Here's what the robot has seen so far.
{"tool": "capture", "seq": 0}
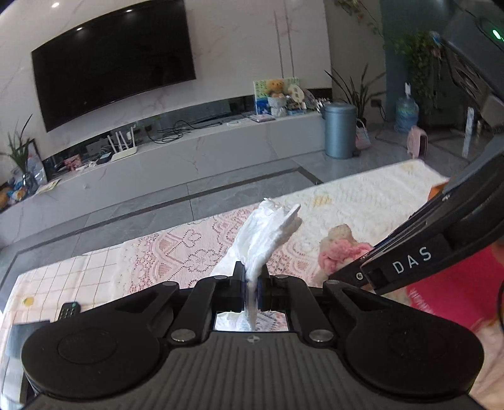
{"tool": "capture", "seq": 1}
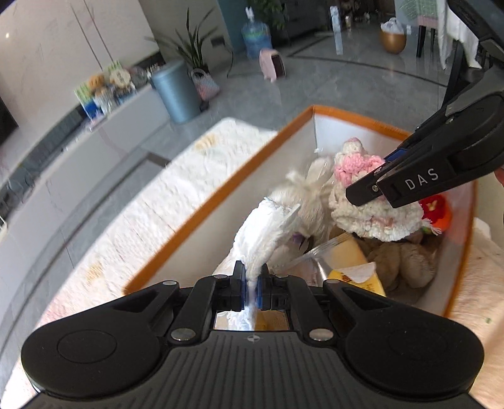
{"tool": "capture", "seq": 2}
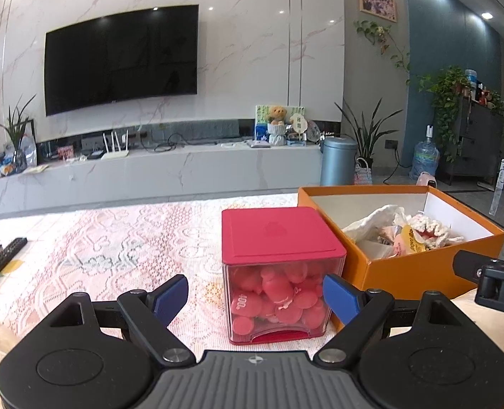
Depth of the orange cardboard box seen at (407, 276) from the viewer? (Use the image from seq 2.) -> 235 millimetres
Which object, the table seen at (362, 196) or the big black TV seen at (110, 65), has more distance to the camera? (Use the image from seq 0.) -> The big black TV
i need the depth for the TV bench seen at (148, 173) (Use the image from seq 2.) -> 1662 millimetres
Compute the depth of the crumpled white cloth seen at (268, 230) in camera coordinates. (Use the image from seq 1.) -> 129 millimetres
